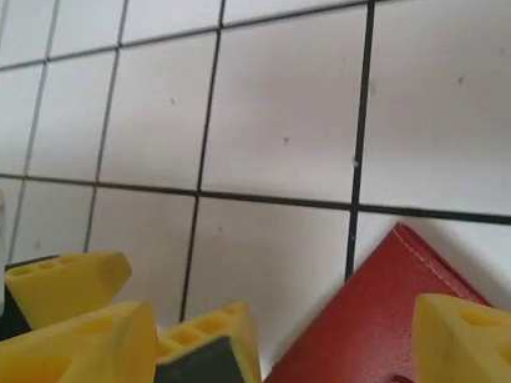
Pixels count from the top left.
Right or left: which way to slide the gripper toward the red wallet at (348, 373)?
The red wallet at (348, 373)? right.
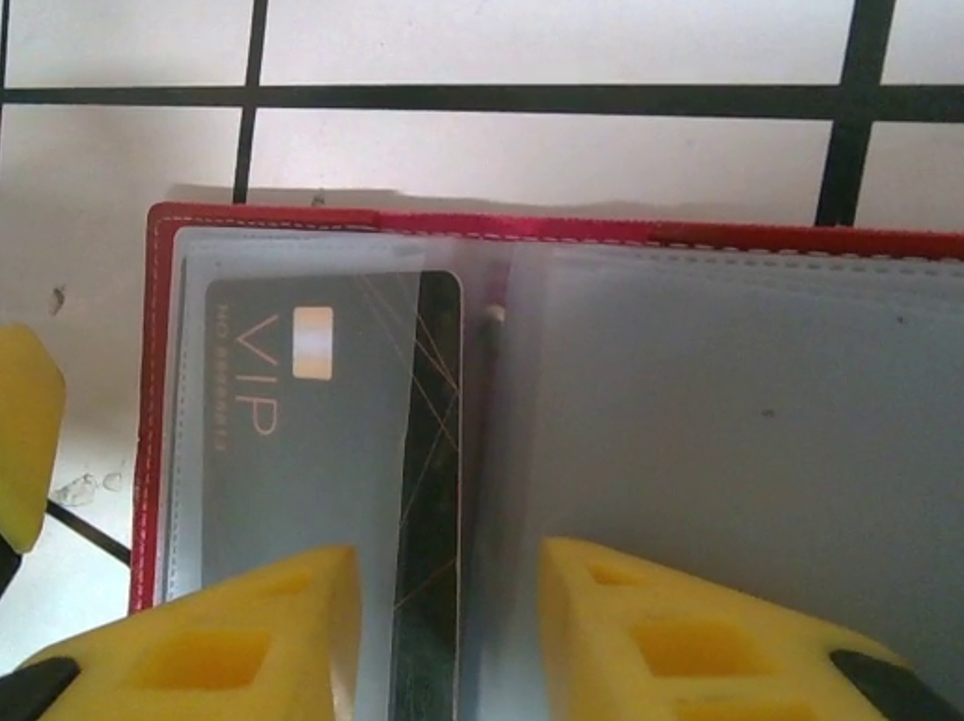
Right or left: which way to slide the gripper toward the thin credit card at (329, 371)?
The thin credit card at (329, 371)? left.
